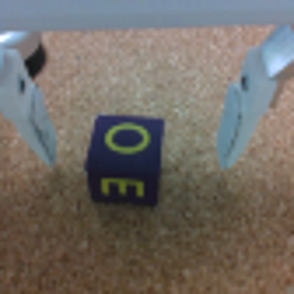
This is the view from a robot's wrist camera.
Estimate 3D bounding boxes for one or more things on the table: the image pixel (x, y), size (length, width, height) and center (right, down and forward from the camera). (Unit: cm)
purple letter cube: [124, 155]; [3.6, 3.4, 3.5]; [-1.0, 0.9, 19.5] cm

